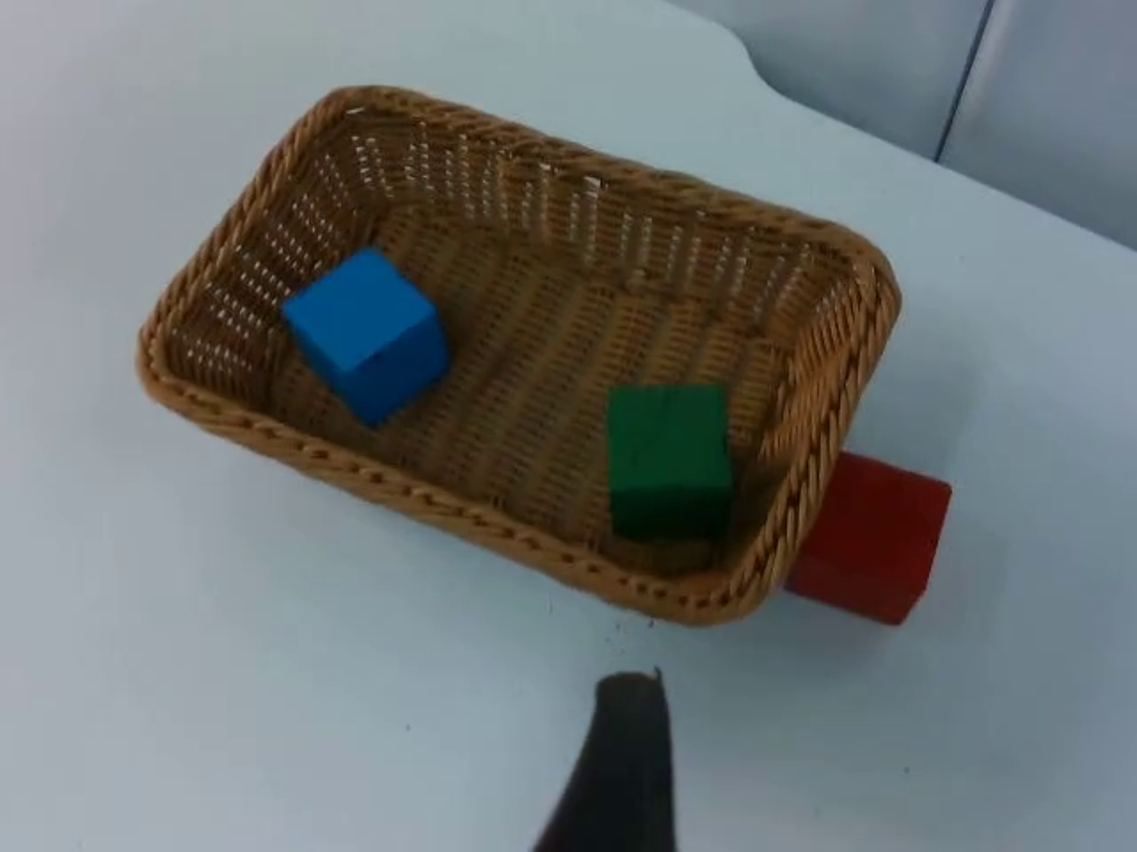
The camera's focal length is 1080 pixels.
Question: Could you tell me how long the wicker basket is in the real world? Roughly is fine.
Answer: I'd put the wicker basket at 29 cm.

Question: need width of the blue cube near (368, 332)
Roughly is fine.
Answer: Probably around 6 cm.

